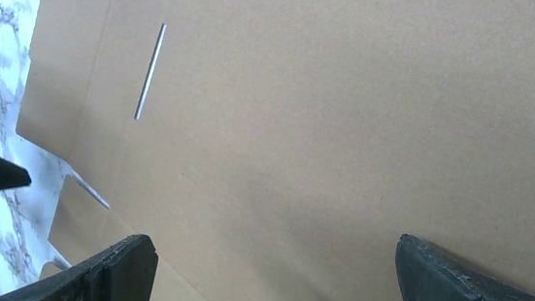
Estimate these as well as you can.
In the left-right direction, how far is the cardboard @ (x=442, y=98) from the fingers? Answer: right 6.0 cm
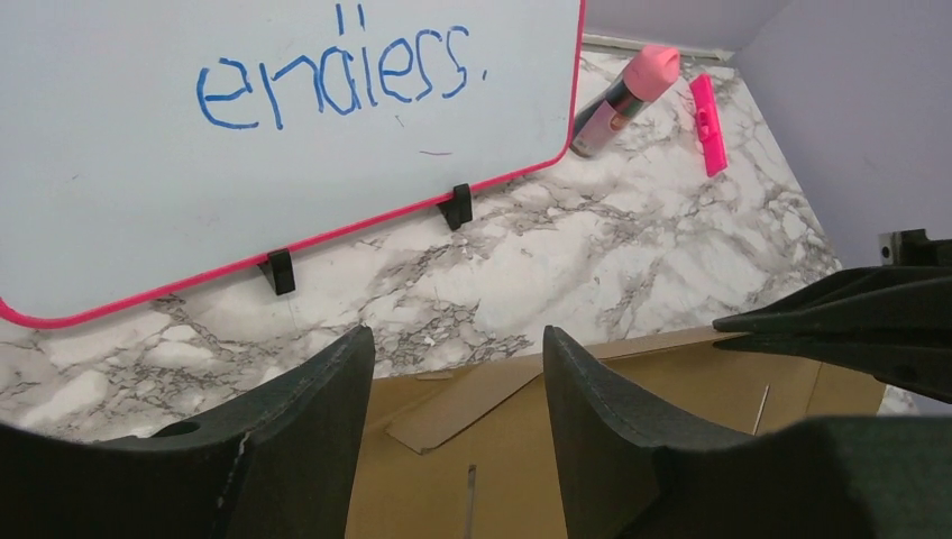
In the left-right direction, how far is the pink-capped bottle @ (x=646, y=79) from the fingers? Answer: right 15.7 cm
